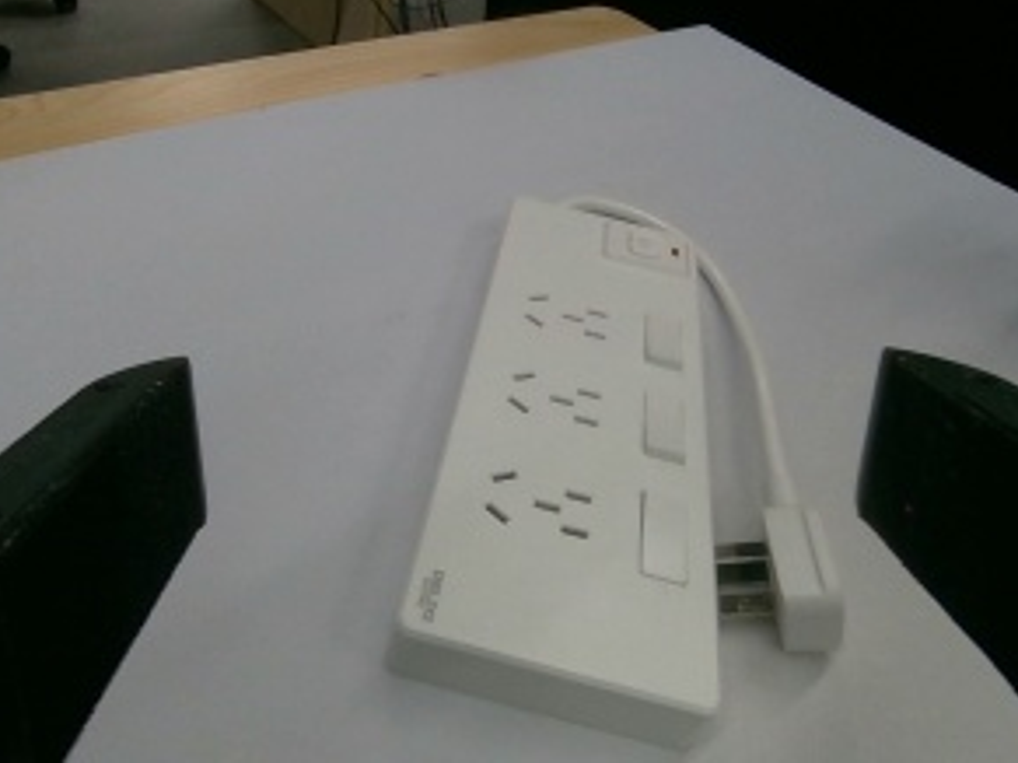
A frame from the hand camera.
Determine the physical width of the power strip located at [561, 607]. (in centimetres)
about 8.3 cm
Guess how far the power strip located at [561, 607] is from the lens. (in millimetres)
about 203 mm
